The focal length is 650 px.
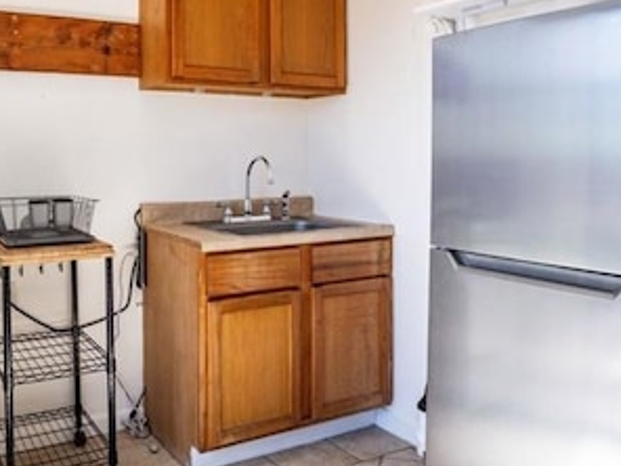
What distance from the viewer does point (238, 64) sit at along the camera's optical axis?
2.83 metres

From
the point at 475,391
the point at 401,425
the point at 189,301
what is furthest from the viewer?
the point at 401,425

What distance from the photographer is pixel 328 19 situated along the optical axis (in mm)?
3076

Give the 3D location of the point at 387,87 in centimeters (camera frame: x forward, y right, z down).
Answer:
(297, 34, -67)

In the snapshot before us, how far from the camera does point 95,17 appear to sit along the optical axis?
2.79 m

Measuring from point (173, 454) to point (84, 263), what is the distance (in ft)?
2.97

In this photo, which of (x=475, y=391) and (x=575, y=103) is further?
(x=475, y=391)

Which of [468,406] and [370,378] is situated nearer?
[468,406]

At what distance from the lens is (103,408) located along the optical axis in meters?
3.05

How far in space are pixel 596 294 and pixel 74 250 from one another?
166 centimetres

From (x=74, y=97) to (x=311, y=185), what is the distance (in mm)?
1322

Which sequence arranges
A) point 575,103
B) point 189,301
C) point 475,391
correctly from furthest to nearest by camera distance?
point 189,301 > point 475,391 > point 575,103

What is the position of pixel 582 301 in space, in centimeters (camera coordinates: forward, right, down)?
(156, 61, 15)

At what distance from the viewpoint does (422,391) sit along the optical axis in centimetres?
293

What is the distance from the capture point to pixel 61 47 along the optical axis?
2.69 m

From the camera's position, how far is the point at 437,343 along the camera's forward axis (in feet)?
6.31

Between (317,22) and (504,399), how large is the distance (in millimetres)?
1983

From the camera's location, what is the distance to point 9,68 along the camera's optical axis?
2594 mm

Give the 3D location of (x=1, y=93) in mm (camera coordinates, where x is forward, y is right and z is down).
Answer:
(2629, -1319, -592)

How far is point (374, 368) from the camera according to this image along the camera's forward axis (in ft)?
10.0

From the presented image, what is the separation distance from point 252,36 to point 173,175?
77cm

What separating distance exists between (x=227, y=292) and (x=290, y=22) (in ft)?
4.24

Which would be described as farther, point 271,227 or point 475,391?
point 271,227
